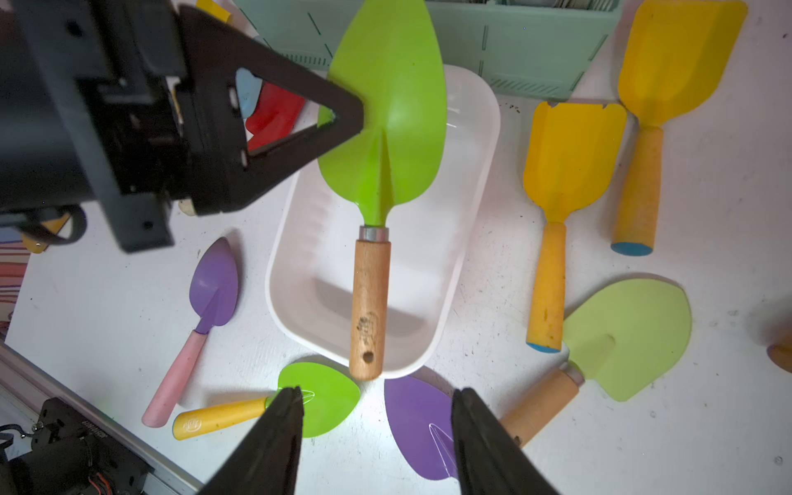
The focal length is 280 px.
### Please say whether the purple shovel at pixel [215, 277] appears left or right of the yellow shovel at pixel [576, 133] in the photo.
left

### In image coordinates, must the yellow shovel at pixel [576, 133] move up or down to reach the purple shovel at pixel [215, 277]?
down

